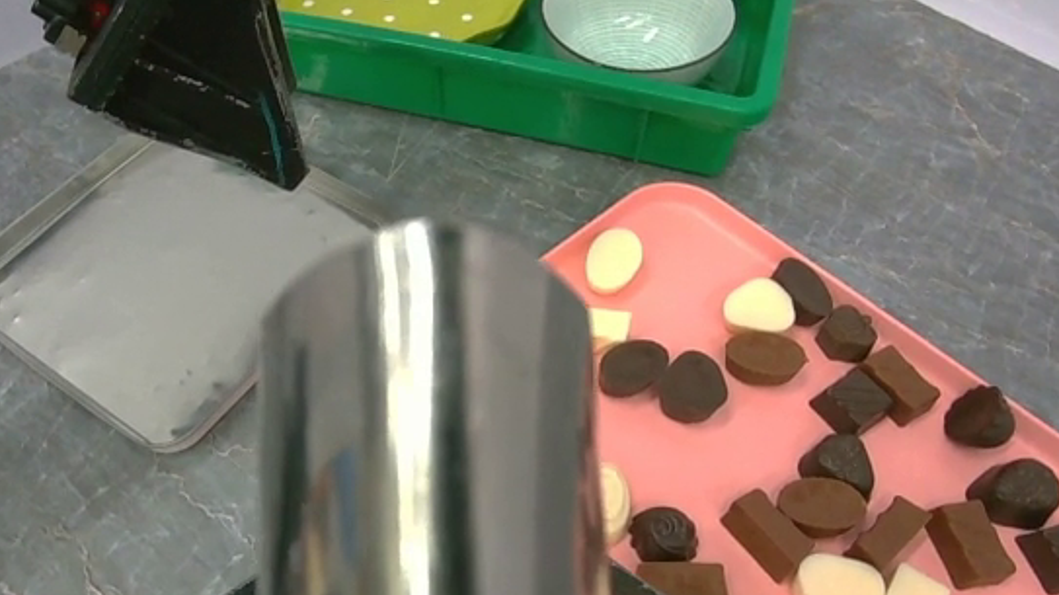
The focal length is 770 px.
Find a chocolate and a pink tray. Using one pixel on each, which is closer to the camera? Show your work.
Chocolate: at (1020, 492), depth ≈ 32.6 cm
Pink tray: at (705, 248), depth ≈ 41.8 cm
Depths: 32.6 < 41.8
Closer: chocolate
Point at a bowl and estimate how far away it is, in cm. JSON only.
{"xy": [644, 14], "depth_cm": 46.8}
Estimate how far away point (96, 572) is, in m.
0.340
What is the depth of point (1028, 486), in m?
0.327
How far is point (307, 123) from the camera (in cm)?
48.5
